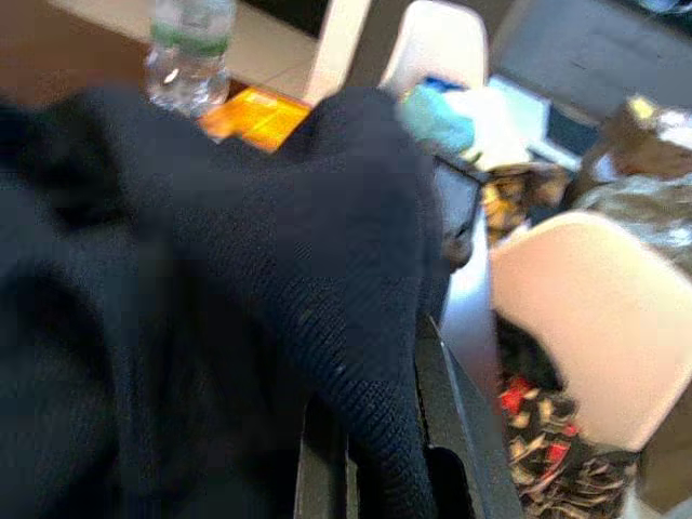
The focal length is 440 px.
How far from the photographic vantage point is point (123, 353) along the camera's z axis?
3.19 inches

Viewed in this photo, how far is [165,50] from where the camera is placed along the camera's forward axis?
423 mm

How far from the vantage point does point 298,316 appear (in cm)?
6.2

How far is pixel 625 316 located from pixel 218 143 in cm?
58.9

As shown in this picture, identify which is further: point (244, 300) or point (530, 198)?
point (530, 198)

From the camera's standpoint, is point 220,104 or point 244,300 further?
point 220,104

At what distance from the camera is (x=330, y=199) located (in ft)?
0.237

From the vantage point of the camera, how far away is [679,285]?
1.710 feet

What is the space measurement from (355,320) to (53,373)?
61 millimetres

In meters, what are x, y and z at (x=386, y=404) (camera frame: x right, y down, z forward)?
(0.005, 0.022, 0.061)

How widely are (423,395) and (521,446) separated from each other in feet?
1.872

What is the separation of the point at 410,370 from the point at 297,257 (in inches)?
0.95

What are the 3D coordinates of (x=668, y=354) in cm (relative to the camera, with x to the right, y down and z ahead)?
(39.1, 13.0, 52.3)

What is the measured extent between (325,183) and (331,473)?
45 millimetres

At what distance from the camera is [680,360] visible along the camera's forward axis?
0.516 m

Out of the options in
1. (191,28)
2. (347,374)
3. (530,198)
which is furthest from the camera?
(530,198)

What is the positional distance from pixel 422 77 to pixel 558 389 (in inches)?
33.19

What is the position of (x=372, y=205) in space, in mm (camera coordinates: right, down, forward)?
(4, -7, 73)

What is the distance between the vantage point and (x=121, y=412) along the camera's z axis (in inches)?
3.14

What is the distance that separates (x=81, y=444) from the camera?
0.257ft

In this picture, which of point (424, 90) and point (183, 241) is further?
point (424, 90)

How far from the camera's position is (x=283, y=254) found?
0.065 metres

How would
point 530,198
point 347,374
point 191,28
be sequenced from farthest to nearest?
point 530,198, point 191,28, point 347,374
